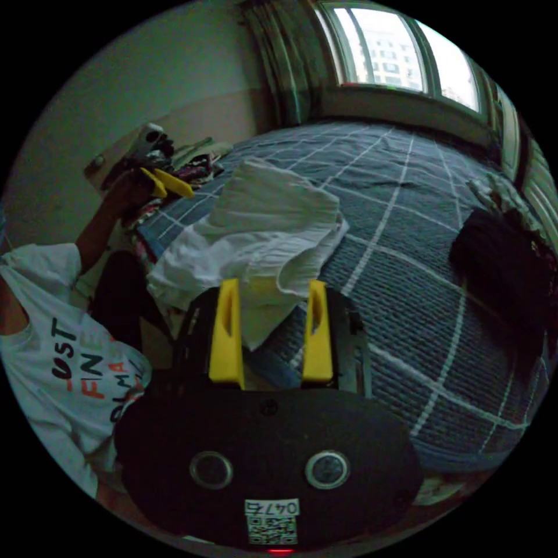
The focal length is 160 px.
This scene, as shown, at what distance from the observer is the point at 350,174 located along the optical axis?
436 millimetres

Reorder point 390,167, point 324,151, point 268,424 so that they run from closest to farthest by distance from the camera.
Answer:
1. point 268,424
2. point 390,167
3. point 324,151

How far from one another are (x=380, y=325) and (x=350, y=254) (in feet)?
0.448

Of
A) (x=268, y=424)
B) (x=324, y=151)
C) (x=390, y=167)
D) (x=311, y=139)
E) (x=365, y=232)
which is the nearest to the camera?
(x=268, y=424)

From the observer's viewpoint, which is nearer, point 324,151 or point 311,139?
point 324,151

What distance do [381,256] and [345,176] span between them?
0.343 metres

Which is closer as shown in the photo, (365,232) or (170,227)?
(365,232)

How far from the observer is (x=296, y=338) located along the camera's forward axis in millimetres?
223

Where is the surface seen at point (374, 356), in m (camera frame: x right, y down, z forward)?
(0.121, 0.092, 0.178)

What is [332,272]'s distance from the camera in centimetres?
26.6

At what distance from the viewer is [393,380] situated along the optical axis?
15.6 centimetres

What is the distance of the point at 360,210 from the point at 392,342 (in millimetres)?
296

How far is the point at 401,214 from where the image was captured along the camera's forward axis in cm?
30.1

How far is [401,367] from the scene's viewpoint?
0.162 metres

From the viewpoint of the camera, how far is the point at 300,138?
83.0 cm

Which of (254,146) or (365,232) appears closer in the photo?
(365,232)

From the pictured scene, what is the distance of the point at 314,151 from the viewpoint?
610 mm

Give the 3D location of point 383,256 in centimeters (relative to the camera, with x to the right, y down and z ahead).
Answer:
(18.5, -4.9, 25.8)

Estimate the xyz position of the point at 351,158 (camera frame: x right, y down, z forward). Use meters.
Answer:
(0.292, -0.510, 0.512)

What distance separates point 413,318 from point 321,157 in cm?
69.0

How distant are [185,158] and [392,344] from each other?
1363 mm

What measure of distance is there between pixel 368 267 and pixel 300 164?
524 mm

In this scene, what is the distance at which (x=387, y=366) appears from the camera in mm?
168
